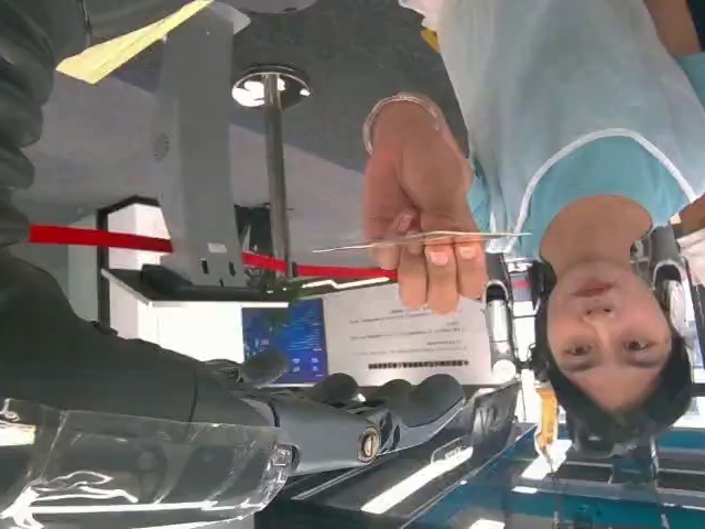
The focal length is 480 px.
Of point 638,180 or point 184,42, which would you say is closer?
point 638,180

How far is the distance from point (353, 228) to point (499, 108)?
4799 millimetres

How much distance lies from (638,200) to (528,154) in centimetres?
16.3

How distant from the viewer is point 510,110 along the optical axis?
739 millimetres

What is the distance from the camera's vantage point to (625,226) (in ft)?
2.131

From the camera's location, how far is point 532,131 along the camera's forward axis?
71.3 cm

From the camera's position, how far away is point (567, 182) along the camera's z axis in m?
0.683

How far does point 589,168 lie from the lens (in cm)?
66.5

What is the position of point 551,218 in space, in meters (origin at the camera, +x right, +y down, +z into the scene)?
(0.295, -0.068, 0.709)

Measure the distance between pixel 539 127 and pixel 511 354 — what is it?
4.440ft

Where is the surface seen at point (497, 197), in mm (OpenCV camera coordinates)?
(240, -111, 793)

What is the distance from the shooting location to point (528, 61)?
2.340 feet

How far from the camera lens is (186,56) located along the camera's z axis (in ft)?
5.155

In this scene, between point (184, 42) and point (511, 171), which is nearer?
point (511, 171)

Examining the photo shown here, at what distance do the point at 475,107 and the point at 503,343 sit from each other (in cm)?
129.0

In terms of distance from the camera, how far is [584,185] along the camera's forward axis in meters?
0.670

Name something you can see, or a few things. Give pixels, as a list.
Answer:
- card (421, 238)
